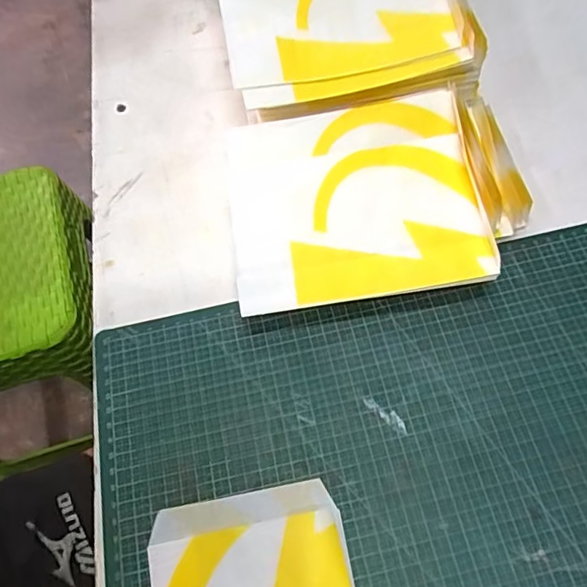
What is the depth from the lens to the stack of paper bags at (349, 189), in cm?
38.6
